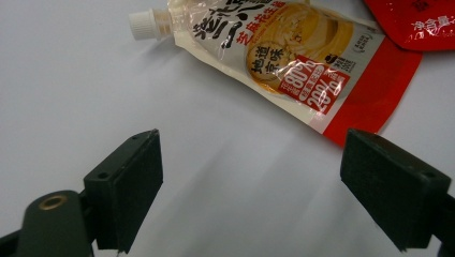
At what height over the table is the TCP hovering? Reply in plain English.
I'd estimate 1.6 cm.
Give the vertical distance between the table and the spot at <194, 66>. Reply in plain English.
Its height is 0.0 cm.
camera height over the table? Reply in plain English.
The camera is at 12.2 cm.
